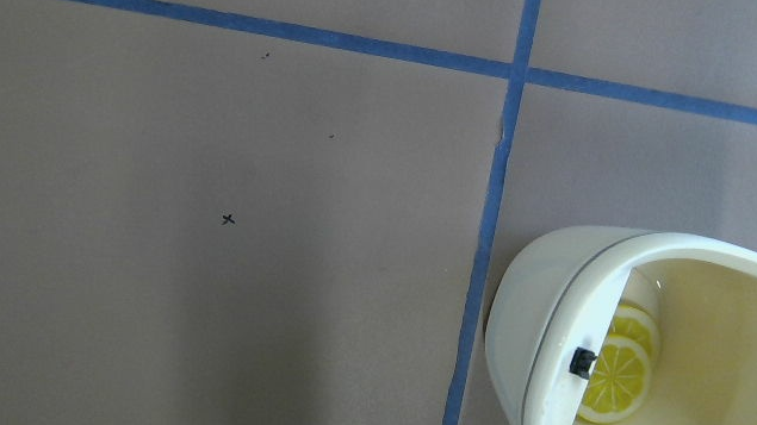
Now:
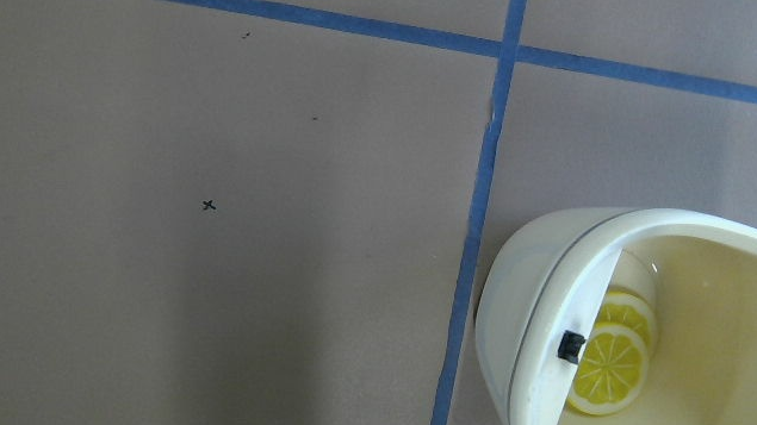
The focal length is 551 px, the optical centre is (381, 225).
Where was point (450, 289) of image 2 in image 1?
[460, 302]
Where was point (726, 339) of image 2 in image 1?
[726, 352]
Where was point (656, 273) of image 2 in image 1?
[660, 288]
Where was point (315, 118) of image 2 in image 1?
[331, 136]
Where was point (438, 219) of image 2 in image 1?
[449, 234]
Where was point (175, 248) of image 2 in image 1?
[195, 260]
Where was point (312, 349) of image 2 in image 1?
[327, 358]
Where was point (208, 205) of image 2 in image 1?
[227, 219]
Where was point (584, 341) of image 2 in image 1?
[595, 357]
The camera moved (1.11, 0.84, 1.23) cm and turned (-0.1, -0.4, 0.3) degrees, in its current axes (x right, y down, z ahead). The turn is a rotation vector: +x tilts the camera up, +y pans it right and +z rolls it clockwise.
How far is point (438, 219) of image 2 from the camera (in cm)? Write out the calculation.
In image 1: (449, 234)
Lens distortion: small
Corrected for the turn = (449, 234) rotated by (0.1, 0.4, -0.3) degrees = (453, 233)
Disparity in x = 453 - 438 = 15 px
Pixels from centre = 453 - 381 = 72 px
Depth = (focal length * move right - pixels from centre * move ahead) / disparity = (551 * 1.11 - 72 * 1.23) / 15 = (611.61 - 88.56) / 15 = 523.05 / 15 = 34.9 cm
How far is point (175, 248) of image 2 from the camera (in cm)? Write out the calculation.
In image 1: (195, 260)
Lens distortion: small
Corrected for the turn = (195, 260) rotated by (0.1, 0.4, -0.3) degrees = (199, 260)
Disparity in x = 199 - 175 = 24 px
Pixels from centre = 199 - 381 = -182 px
Depth = (focal length * move right - pixels from centre * move ahead) / disparity = (551 * 1.11 - (-182) * 1.23) / 24 = (611.61 - (-223.86)) / 24 = 835.47 / 24 = 34.8 cm
